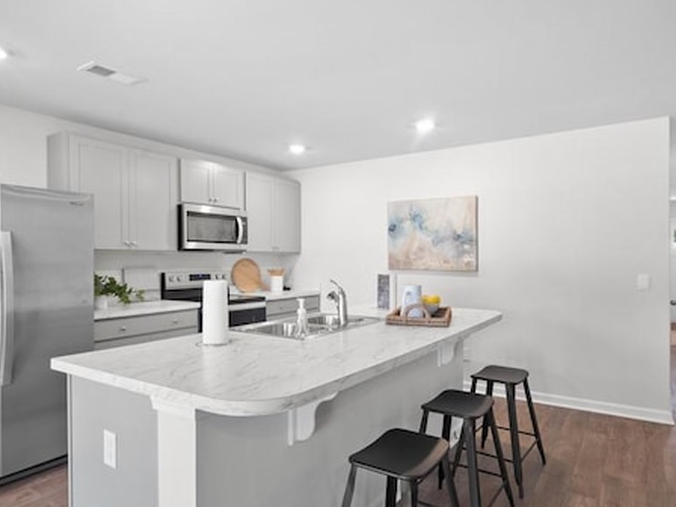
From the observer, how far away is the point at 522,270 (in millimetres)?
4052

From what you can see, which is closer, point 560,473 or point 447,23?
point 447,23

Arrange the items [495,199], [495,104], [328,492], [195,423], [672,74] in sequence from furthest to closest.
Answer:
1. [495,199]
2. [495,104]
3. [672,74]
4. [328,492]
5. [195,423]

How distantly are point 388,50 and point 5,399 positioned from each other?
2.93 metres

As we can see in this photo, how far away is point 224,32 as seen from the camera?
2331 millimetres

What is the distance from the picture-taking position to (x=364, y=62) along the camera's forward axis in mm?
2622

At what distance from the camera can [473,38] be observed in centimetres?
228

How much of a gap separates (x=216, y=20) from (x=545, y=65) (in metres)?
1.79

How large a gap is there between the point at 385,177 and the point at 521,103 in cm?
194

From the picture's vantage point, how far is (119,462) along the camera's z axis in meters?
1.63

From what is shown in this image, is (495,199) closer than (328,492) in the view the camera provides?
No

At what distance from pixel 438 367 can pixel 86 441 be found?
184 centimetres

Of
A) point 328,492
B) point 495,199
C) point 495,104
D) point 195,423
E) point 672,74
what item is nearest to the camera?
point 195,423

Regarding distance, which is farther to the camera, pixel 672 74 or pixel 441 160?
pixel 441 160

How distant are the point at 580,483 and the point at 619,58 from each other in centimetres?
242

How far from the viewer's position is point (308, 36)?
92.4 inches

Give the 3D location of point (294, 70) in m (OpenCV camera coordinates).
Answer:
(-0.24, -1.08, 2.76)

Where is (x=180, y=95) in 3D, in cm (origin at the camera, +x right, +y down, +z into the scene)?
(-104, -106, 322)

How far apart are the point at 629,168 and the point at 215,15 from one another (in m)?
3.21

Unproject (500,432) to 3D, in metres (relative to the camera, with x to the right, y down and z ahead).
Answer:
(1.23, 1.34, 3.31)

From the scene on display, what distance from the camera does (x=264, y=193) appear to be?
17.1ft

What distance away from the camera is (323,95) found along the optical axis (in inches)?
125

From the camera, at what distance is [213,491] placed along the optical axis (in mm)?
1453
